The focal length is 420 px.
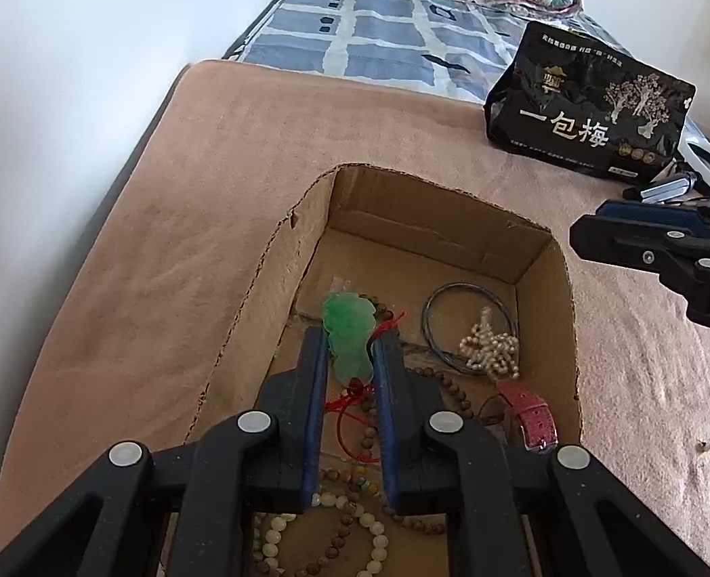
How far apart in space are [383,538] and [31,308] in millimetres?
263

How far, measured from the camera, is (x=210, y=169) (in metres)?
0.33

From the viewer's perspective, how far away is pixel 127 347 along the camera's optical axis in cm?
23.2

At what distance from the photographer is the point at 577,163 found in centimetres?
41.7

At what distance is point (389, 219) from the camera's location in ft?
0.96

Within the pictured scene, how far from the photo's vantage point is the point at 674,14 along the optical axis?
1.06 m

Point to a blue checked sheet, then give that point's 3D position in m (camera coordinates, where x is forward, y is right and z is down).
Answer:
(381,39), at (0.586, 0.044, -0.397)

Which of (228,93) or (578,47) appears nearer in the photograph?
(578,47)

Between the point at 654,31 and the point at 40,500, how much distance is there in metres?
2.08

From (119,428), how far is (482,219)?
26.5 cm

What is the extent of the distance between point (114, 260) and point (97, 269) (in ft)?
0.05

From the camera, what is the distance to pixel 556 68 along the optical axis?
1.118 feet

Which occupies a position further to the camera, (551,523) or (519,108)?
(519,108)

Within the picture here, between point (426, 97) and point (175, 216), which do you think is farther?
point (426, 97)

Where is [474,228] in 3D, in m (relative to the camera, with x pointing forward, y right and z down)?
(0.282, 0.084, -0.041)

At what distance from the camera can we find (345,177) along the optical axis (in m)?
0.27

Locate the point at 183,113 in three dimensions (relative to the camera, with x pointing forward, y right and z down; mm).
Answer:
(361, -169, -168)

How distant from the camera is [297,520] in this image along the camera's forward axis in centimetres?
18.7
